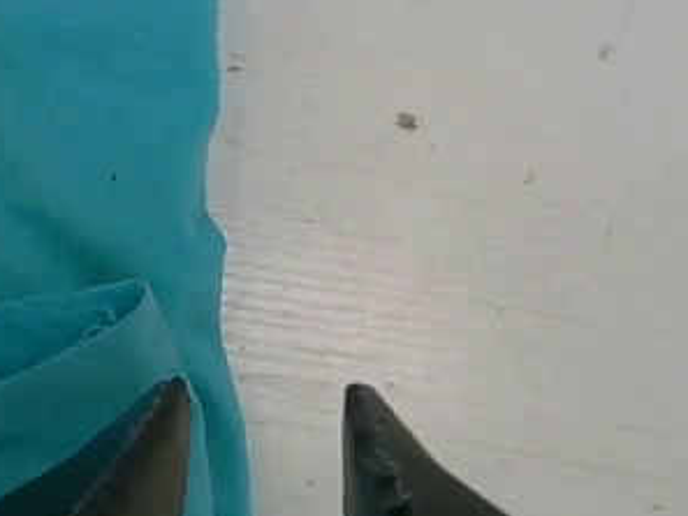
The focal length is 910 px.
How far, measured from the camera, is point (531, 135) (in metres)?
0.295

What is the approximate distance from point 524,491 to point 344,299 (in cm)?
8.3

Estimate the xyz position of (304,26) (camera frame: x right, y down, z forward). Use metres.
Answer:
(-0.012, -0.070, 0.278)

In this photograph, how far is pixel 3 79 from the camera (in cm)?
24.5

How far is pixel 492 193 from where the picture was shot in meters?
0.289

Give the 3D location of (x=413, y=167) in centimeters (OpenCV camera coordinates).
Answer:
(2.1, -2.8, 28.3)

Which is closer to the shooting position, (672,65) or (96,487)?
(96,487)

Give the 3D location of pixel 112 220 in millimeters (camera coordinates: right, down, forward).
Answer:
(-63, -10, 244)

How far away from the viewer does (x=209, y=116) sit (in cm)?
25.4

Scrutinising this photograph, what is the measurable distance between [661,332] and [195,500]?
0.163 m

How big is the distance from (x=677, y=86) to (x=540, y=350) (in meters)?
0.102

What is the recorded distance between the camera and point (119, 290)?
23.1cm

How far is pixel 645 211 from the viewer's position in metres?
0.303

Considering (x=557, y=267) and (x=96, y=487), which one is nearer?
(x=96, y=487)

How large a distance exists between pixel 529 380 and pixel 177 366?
113mm

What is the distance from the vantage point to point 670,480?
297mm

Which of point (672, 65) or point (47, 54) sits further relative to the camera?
point (672, 65)

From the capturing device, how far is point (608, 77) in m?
0.304

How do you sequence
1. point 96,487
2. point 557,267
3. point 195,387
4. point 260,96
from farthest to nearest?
point 557,267 → point 260,96 → point 195,387 → point 96,487

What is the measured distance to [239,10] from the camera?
0.273 meters

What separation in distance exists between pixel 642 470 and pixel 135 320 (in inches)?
6.79

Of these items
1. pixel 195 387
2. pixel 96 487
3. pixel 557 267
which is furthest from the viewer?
pixel 557 267

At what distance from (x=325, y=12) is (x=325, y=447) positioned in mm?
132
